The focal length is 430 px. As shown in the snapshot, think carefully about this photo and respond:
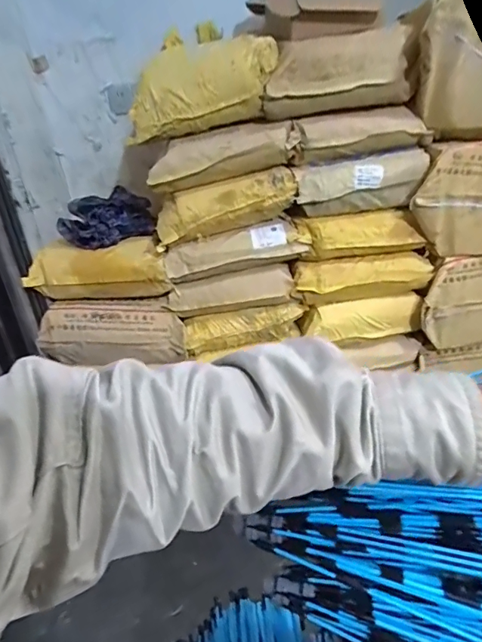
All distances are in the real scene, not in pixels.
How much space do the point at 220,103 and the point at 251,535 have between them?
106.0 centimetres

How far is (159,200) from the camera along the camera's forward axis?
1250 millimetres

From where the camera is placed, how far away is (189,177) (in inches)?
45.71

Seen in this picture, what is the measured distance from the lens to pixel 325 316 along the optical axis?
1.366m

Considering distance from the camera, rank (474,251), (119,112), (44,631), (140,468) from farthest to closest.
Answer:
1. (119,112)
2. (474,251)
3. (44,631)
4. (140,468)

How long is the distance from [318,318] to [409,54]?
29.22 inches

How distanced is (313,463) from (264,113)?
1068mm

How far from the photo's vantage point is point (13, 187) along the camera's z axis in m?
1.190

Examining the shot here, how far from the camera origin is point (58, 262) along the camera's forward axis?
48.30 inches

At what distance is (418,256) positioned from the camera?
4.180 feet

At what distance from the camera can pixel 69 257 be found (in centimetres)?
123.7

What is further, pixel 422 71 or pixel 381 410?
pixel 422 71

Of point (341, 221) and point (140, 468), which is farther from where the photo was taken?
point (341, 221)

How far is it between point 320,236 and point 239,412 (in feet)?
3.549

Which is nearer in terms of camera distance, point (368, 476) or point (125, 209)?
point (368, 476)

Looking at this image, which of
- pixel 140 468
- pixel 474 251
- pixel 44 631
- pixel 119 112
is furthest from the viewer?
pixel 119 112

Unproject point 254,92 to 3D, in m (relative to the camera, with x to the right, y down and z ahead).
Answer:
(0.034, -0.581, 1.082)

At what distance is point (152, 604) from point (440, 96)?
4.804 ft

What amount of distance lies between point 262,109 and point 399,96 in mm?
356

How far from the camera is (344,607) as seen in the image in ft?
0.933

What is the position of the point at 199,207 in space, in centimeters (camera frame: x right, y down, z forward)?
(-11.8, -32.5, 121.5)

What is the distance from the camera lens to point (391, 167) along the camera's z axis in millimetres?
1162

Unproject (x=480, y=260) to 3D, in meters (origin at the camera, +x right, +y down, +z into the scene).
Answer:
(0.701, -0.178, 1.242)
